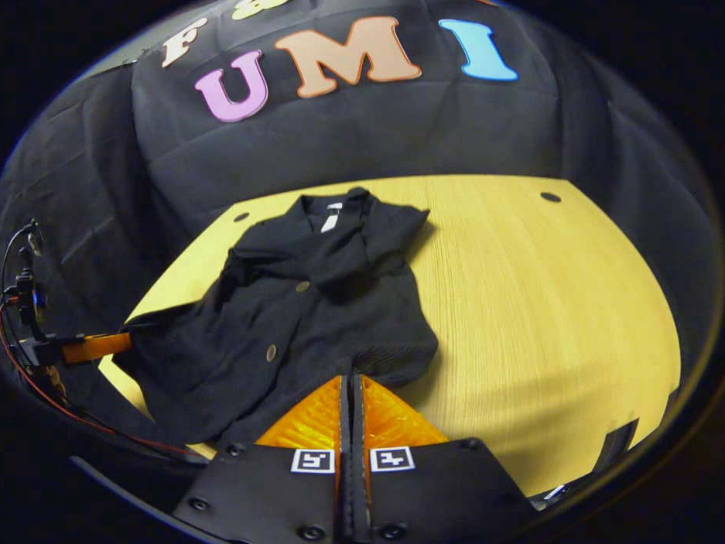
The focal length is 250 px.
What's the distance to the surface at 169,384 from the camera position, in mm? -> Depth: 224 mm.
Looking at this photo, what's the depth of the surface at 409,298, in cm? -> 31.3 cm.
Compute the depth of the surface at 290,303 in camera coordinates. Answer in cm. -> Roughly 32.3 cm.
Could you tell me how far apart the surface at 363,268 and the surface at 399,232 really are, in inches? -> Approximately 4.0 in.
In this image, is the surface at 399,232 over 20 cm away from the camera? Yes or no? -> Yes
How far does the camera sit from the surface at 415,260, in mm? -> The depth is 391 mm.
